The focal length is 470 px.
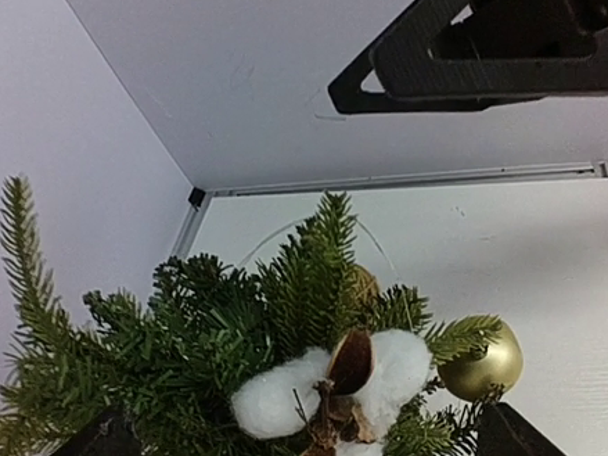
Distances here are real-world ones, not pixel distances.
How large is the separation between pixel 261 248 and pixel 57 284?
0.296 meters

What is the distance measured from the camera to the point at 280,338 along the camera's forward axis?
0.212 metres

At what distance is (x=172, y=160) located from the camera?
792 millimetres

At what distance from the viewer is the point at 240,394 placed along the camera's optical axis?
0.167m

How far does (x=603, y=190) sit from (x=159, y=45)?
0.635 m

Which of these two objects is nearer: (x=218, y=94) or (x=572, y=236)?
(x=572, y=236)

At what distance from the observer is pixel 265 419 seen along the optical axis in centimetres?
16.0

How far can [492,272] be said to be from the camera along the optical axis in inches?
21.17

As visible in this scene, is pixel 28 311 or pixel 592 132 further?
pixel 592 132

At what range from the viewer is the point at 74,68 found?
58.6cm

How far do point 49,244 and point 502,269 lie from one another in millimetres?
572

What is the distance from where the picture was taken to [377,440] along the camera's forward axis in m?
0.167

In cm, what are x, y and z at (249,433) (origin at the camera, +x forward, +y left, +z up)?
(16.4, 2.0, -7.6)

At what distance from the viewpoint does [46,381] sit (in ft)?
0.517

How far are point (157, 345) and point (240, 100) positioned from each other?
20.88 inches

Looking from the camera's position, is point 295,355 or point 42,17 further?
point 42,17

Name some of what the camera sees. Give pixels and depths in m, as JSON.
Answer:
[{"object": "cotton boll", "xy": [338, 406], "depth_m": 0.163}]

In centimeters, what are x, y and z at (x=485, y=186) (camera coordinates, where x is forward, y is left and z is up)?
(61.7, -25.0, 5.5)
